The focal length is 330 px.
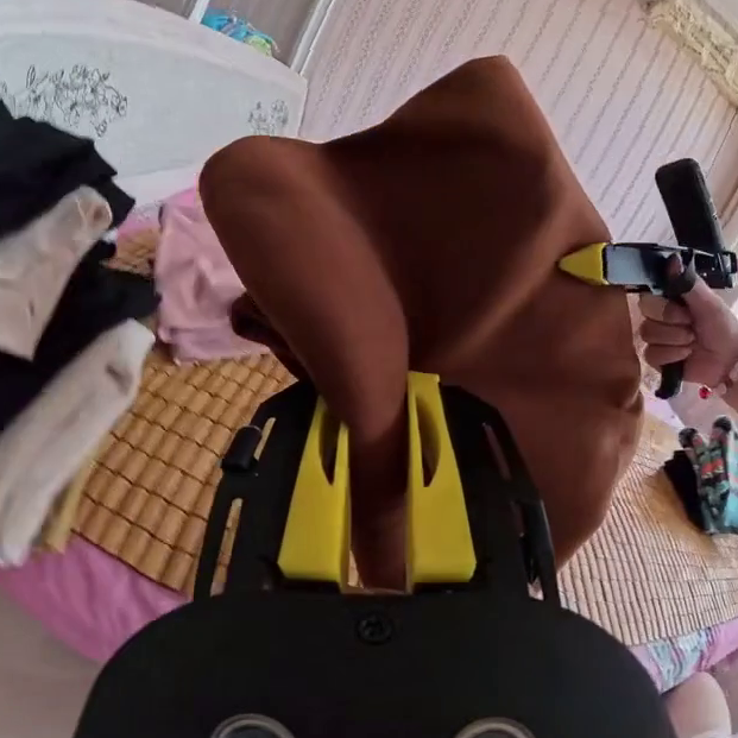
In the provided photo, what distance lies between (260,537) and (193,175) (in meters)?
0.984

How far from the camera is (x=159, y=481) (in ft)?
0.864

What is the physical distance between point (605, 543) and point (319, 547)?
1.769 feet

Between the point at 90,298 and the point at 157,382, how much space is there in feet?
0.449

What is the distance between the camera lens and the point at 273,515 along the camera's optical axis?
0.231 feet

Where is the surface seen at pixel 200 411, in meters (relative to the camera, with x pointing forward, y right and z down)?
(0.337, -0.183, 0.046)

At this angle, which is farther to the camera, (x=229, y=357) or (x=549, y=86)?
(x=549, y=86)

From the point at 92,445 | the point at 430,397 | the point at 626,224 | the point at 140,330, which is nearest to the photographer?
the point at 430,397

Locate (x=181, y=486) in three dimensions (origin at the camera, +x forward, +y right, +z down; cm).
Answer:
(26.9, -17.3, 10.7)

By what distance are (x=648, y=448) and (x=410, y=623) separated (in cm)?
98.6

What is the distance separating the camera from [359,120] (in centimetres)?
128.7

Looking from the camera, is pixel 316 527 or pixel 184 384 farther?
pixel 184 384

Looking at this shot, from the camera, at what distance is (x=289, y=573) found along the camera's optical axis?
6.0 cm

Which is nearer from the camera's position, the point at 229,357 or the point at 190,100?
the point at 229,357

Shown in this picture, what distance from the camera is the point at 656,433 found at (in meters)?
0.783

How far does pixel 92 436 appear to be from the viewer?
202 mm

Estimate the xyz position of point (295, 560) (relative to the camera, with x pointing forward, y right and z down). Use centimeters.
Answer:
(6.2, -1.6, 3.9)

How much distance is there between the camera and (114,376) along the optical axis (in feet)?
0.764

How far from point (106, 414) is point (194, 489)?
0.104m

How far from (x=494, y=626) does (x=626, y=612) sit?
1.641 ft

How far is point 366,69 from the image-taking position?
1130mm

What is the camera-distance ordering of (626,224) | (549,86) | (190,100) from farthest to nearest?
(626,224) > (549,86) > (190,100)

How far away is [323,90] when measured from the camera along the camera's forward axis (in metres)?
1.208
